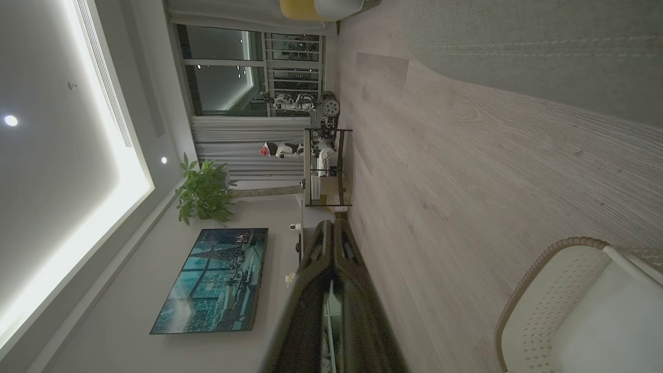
Prompt: How far apart are the TV at (212,280) and the rack at (327,166) in real space, point to point in metres? Leave out the unit.
Response: 1.70

Prompt: The rack at (327,166): less than 5 metres from camera? Return a boolean.
Response: true

Prompt: Where along the depth axis is the TV at (212,280), counting from the camera in metres? Leave out the unit.
Response: 2.35

Prompt: Looking at this photo, would you say the plant at (204,195) is nearer to the camera than point (462,235)? Return a boolean.
Response: false

Prompt: I want to know how far point (91,231) is from the camera. Use metres. Leave out the unit.
Response: 2.74

Prompt: Estimate how far from the lens point (345,185) is. Use metres. Leave out the unit.
Response: 2.89

Prompt: Which is the more faraway one, point (207,139) or point (218,248)?
Response: point (207,139)

Prompt: please estimate depth for point (295,192)
Use metres. Leave out the unit.
Response: 3.23

